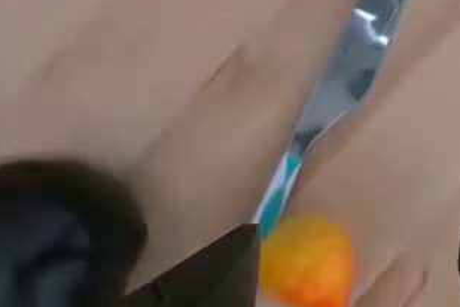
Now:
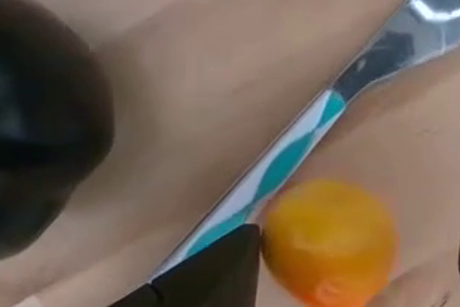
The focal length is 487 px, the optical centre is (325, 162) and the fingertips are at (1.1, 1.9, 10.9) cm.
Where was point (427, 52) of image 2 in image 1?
[348, 106]
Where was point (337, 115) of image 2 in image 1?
[297, 168]
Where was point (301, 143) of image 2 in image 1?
[278, 195]
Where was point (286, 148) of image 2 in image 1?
[268, 202]
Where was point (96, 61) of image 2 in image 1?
[122, 184]
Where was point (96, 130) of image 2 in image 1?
[132, 230]
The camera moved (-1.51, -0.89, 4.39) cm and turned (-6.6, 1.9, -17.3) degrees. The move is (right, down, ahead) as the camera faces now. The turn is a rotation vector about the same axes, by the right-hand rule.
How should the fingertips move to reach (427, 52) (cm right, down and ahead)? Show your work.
Match in image 1: (348, 106)
Lens distortion: small
Without the rotation = (348, 106) rotated by (6.6, -1.9, 17.3) degrees = (357, 56)
Shift in x = 357 - 427 = -70 px
Pixels from centre = 357 - 325 = 32 px
Depth = (focal length * move right - pixels from centre * move ahead) / shift = (487 * (-1.51) - 32 * 4.39) / (-70) = (-735.37 - 140.48) / (-70) = -875.85 / (-70) = 12.5 cm
Right of the camera = (x - centre x) * depth / focal length = (427 - 325) * 12.5 / 487 = 2.6 cm
Down from the camera = (y - centre y) * depth / focal length = (52 - 162) * 12.5 / 487 = -2.8 cm
Offset = (right, down, depth) - fingertips = (2.6, -2.8, 12.5) - (1.1, 1.9, 10.9) = (1.5, -4.7, 1.6) cm
Between the fingers? no
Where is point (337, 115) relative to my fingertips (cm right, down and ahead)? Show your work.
Match in image 1: (297, 168)
Lens distortion: small
Without the rotation = (297, 168) rotated by (6.6, -1.9, 17.3) degrees = (289, 101)
Shift in x = 289 - 337 = -48 px
Pixels from centre = 289 - 325 = -36 px
Depth = (focal length * move right - pixels from centre * move ahead) / shift = (487 * (-1.51) - (-36) * 4.39) / (-48) = (-735.37 - (-158.04)) / (-48) = -577.33 / (-48) = 12.0 cm
Right of the camera = (x - centre x) * depth / focal length = (337 - 325) * 12.0 / 487 = 0.3 cm
Down from the camera = (y - centre y) * depth / focal length = (115 - 162) * 12.0 / 487 = -1.2 cm
Offset = (right, down, depth) - fingertips = (0.3, -1.2, 12.0) - (1.1, 1.9, 10.9) = (-0.8, -3.1, 1.1) cm
Between the fingers? no
